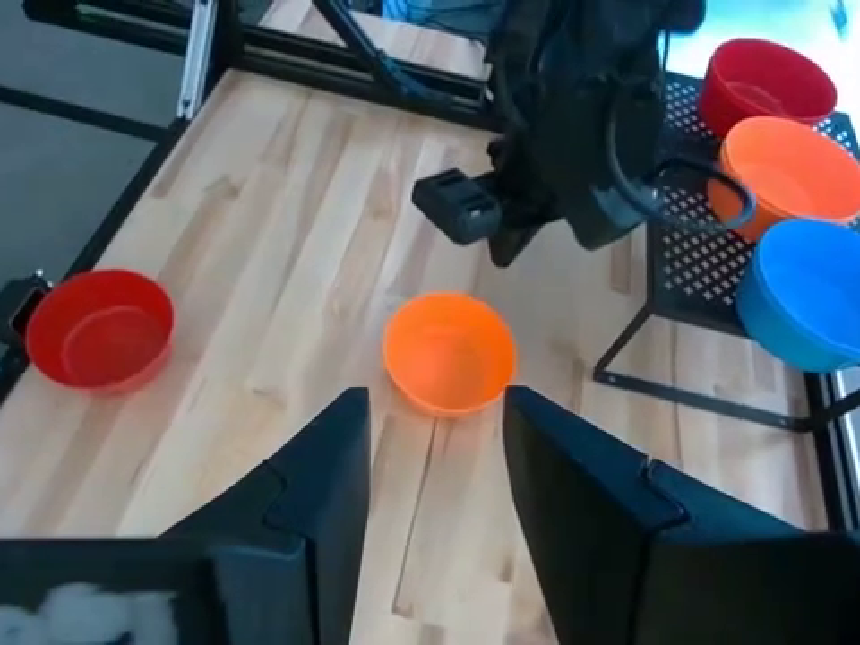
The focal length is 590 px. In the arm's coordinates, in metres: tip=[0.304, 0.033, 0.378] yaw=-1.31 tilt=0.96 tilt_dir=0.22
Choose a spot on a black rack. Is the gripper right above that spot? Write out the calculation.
Black rack: pixel (685, 253)
Going straight down, the gripper lands at: (378, 637)
Gap right in the image ≈ 0.247 m
Gap up in the image ≈ 0.270 m
Image right, in the arm's axes = (cos(yaw), sin(yaw)) = (cos(-1.31), sin(-1.31)) = (0.258, -0.966)
Image up, in the arm's axes = (-sin(yaw), cos(yaw)) = (0.966, 0.258)
Move = gap right · image right + gap up · image up = 0.247 · (0.258, -0.966) + 0.270 · (0.966, 0.258) = (0.325, -0.169) m
New position = tip + move = (0.304, 0.033) + (0.325, -0.169) = (0.629, -0.136) m
Distance to move = √(0.325² + (-0.169)²) = 0.366 m
Lined up (within 0.02 m)? 0.366 ≥ 0.02, so no
